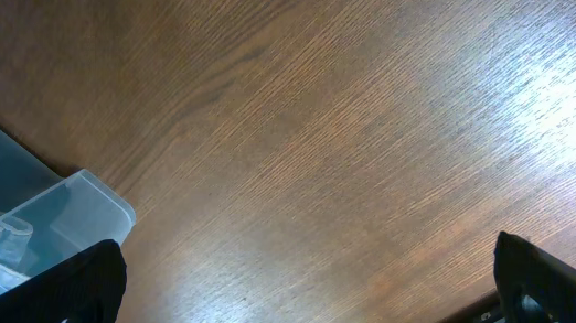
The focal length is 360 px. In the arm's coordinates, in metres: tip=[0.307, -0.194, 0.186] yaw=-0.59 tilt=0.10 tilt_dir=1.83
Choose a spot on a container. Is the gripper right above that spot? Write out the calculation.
Container: pixel (23, 238)
Where the gripper would land: (313, 84)
Offset right in the image ~ -0.209 m
Offset up in the image ~ -0.104 m
Image right, in the arm's axes = (cos(yaw), sin(yaw)) = (cos(-0.59), sin(-0.59)) = (0.831, -0.556)
Image up, in the arm's axes = (-sin(yaw), cos(yaw)) = (0.556, 0.831)
Move = offset right * image right + offset up * image up = -0.209 * (0.831, -0.556) + (-0.104) * (0.556, 0.831) = (-0.232, 0.030) m
Target = tip + move = (0.307, -0.194) + (-0.232, 0.030) = (0.075, -0.164) m
Distance to move = sqrt((-0.232)**2 + 0.030**2) = 0.234 m
Lined up (within 0.02 m)? 0.234 >= 0.02, so no
